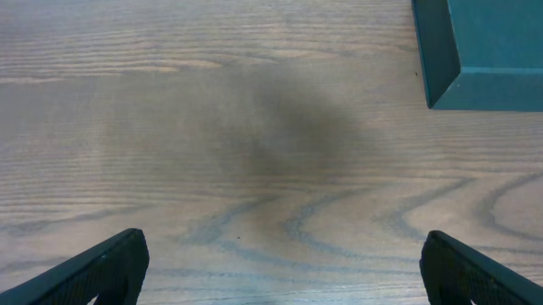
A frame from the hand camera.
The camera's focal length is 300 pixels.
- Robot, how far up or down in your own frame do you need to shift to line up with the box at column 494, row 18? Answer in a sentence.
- Viewed through the wrist-mounted camera, the box is displaced vertically from the gripper's boresight by 5.0 centimeters up.
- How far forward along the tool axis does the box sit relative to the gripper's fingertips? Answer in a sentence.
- The approach-axis offset between the TCP and the box is 26.5 centimeters.
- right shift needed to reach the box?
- yep
